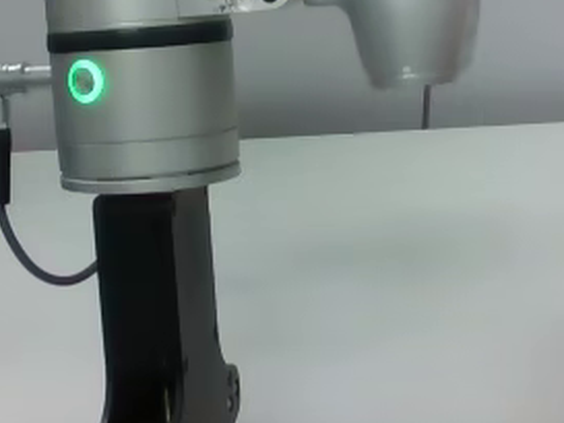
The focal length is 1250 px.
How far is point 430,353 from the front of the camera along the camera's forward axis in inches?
22.40

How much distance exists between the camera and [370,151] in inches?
28.33

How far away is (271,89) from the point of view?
763mm

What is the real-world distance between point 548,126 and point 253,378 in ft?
0.921

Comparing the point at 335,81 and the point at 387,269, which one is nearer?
the point at 387,269

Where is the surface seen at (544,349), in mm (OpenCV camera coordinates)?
(117, 61, 572)

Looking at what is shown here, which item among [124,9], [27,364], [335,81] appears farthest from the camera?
[335,81]

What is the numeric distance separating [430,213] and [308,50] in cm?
14.4

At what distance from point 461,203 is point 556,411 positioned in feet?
0.531

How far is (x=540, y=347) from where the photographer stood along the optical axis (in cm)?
57.3

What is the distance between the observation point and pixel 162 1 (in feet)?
1.134

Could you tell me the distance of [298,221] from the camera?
65.8 cm

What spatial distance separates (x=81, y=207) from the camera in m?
0.672

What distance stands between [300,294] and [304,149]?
138 mm

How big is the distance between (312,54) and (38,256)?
0.219 m

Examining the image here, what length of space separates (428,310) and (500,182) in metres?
0.125

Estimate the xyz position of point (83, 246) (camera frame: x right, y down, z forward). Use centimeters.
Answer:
(-10.2, 1.8, 64.2)

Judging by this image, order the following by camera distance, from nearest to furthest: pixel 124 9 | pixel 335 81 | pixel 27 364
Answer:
pixel 124 9 → pixel 27 364 → pixel 335 81

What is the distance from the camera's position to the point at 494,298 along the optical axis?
0.603 metres

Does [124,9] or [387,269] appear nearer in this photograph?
[124,9]

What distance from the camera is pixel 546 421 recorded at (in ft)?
1.749

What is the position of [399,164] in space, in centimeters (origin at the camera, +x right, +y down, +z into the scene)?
(6.6, -2.7, 70.8)

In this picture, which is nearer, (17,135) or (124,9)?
(124,9)
